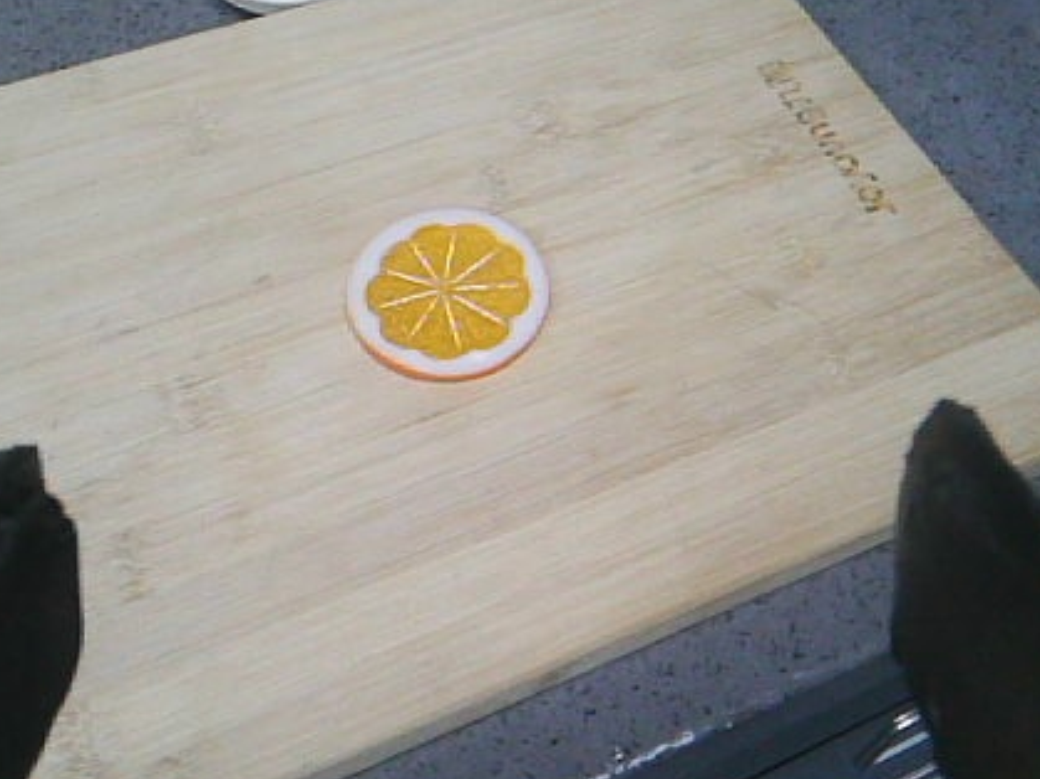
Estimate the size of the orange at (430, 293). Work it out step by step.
True size ~ 5.6 cm
Opposite edges: (348, 293), (547, 293)
Size in pixels = 547 - 348 = 199 px
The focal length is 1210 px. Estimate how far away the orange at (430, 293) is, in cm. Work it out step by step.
Distance = focal length * true size / size in pixels = 1210 * 5.6 / 199 = 34.1 cm
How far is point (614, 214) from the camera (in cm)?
36.2
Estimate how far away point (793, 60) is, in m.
0.401
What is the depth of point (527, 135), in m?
0.380
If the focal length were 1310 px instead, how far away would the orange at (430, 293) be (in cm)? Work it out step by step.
Distance = focal length * true size / size in pixels = 1310 * 5.6 / 199 = 36.9 cm
